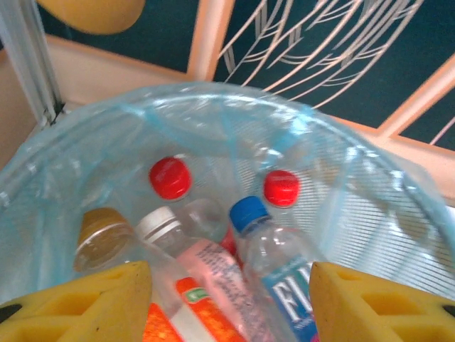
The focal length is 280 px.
Operator: To make the blue cap located at column 249, row 209's bounding box enclose the red cap located at column 169, row 176 as well, do you extend it on the right or left side?
a. right
b. left
Robot: b. left
Operator: If motion from the blue cap located at column 249, row 209's position to the red cap located at column 169, row 176's position continued one more equal step, would it end up to the left or right of the red cap located at column 169, row 176?
a. right
b. left
Robot: b. left
